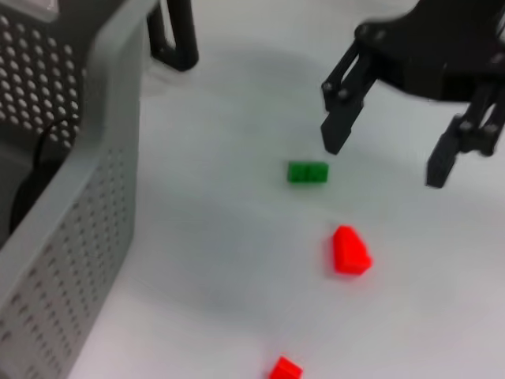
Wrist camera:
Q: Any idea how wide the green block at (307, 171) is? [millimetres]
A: 18 millimetres or so.
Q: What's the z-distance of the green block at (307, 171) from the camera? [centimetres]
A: That's 38.3 centimetres.
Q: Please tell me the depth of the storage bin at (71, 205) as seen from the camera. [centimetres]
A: The camera is 16.4 centimetres from the storage bin at (71, 205).
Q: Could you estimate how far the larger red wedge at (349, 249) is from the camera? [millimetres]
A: Roughly 340 millimetres from the viewpoint.
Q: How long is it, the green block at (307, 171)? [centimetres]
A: Roughly 3.3 centimetres at its longest.
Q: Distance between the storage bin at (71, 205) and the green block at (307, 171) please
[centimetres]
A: About 24.5 centimetres.
